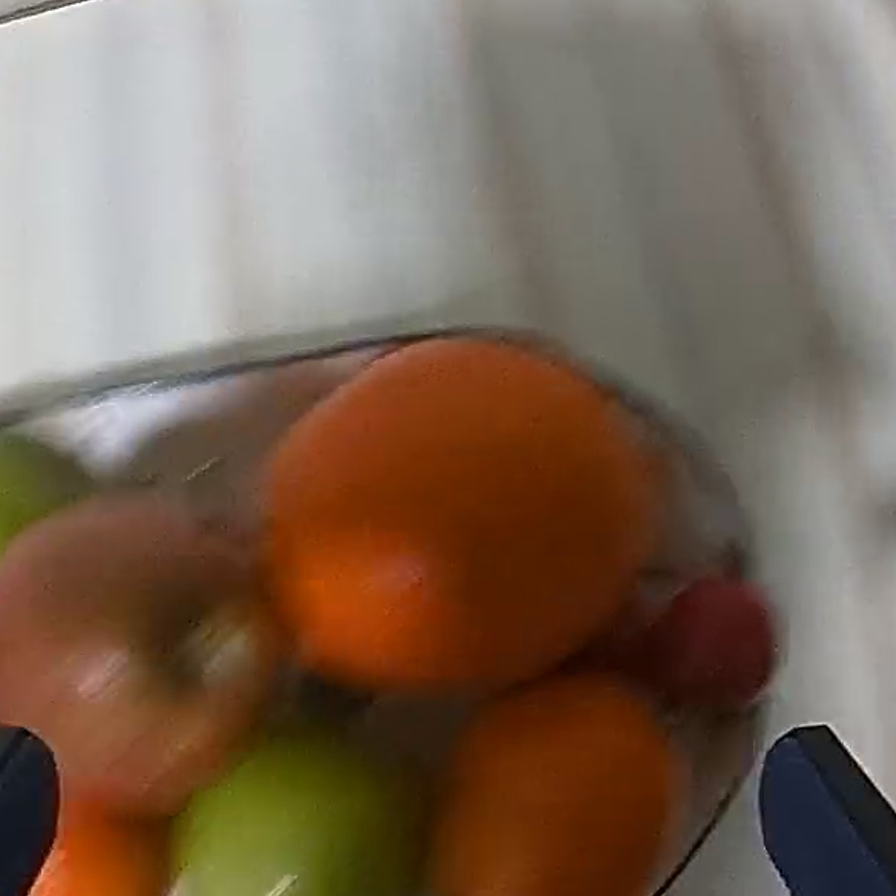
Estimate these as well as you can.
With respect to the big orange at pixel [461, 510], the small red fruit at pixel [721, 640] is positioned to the right in the frame.
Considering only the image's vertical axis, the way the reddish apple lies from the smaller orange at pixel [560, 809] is up.
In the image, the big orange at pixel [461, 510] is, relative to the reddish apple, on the right.
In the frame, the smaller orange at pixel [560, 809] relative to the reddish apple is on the right.
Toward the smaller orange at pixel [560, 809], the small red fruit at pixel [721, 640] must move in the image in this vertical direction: down.
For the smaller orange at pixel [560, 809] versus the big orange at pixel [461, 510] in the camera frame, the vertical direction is down.
